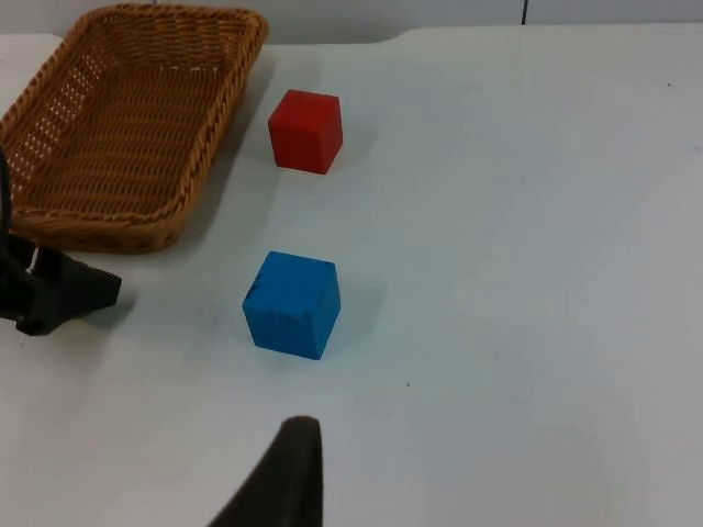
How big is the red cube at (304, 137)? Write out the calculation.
Actual span ≈ 6.6 cm
Endpoints: (299, 170), (312, 93)
Span in pixels = √((312 − 299)² + (170 − 93)²) = 78 px
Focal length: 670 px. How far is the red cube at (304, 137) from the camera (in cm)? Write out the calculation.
Depth = focal length × actual span / span in pixels = 670 × 6.6 / 78 = 56.7 cm
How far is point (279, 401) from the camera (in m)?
0.441
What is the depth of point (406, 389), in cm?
43.9
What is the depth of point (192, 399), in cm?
44.8
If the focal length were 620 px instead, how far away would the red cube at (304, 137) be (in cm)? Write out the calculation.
Depth = focal length × actual span / span in pixels = 620 × 6.6 / 78 = 52.5 cm
